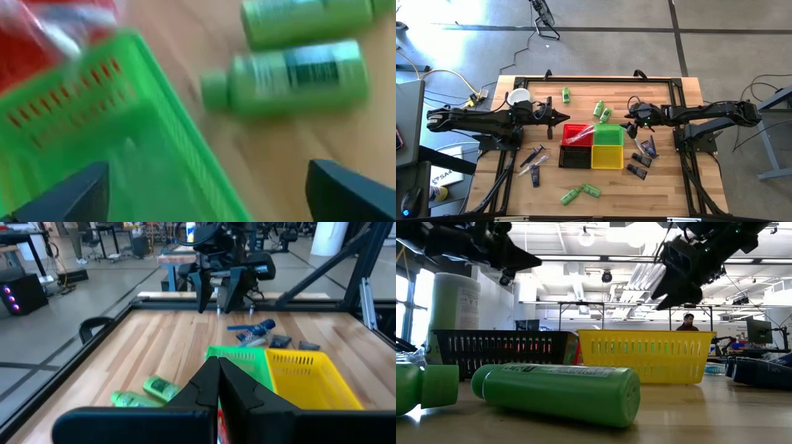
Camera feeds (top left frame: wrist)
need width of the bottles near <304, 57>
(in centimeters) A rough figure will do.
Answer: That'd be about 4 centimeters.
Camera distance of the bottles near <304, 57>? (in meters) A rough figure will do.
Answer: Maybe 0.25 meters.
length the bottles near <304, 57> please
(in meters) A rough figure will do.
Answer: I'd put the bottles near <304, 57> at 0.10 meters.
